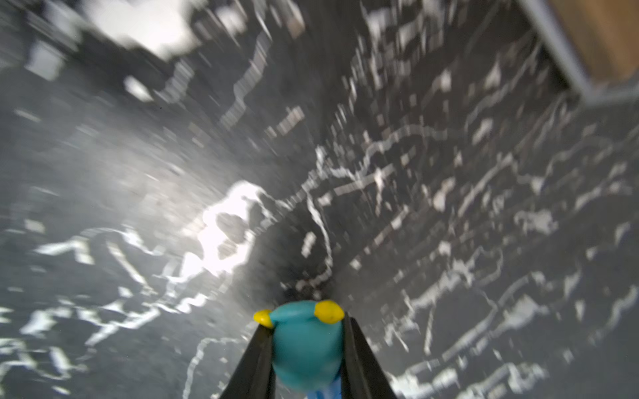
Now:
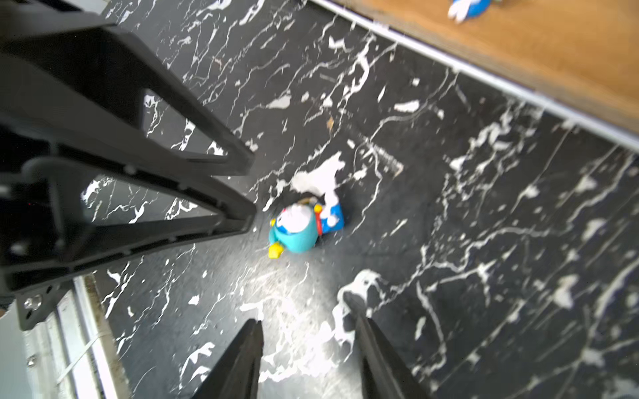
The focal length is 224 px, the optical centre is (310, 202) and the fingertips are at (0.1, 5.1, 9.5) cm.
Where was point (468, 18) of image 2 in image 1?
out of view
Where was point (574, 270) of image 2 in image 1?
[454, 173]
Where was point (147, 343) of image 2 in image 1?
out of view
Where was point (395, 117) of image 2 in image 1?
out of view
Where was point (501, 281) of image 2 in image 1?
[393, 187]
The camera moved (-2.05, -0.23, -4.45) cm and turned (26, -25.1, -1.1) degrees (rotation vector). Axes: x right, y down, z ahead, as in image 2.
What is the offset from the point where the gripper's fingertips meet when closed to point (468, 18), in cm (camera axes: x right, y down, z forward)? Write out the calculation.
In image 1: out of view, so can't triangulate
Depth ≈ 13.7 cm
Right of the camera ≈ 9.7 cm
Down from the camera ≈ -10.5 cm
Offset = (right, down, depth) - fingertips = (9.7, -10.5, 13.7) - (0.1, 5.1, 9.5) = (9.6, -15.6, 4.2) cm
If I closed now, would that point be between the fingertips? no
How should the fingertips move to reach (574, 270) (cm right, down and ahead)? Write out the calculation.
In image 1: (454, 173)
Lens distortion: small
With the camera's turn undone = (454, 173) rotated by (-26, 25.1, 1.1) degrees = (687, 300)
Parallax in x = 687 - 574 = 113 px
Pixels from centre = 687 - 310 = 377 px
Depth = (focal length * move right - pixels from centre * move ahead) / parallax = (224 * (-2.05) - 377 * (-4.45)) / 113 = (-459.2 - (-1677.65)) / 113 = 1218.45 / 113 = 10.8 cm
Right of the camera ≈ 12.8 cm
Down from the camera ≈ 3.1 cm
Offset = (right, down, depth) - fingertips = (12.8, 3.1, 10.8) - (0.1, 5.1, 9.5) = (12.7, -2.0, 1.3) cm
If I closed now, would that point be between the fingertips? no
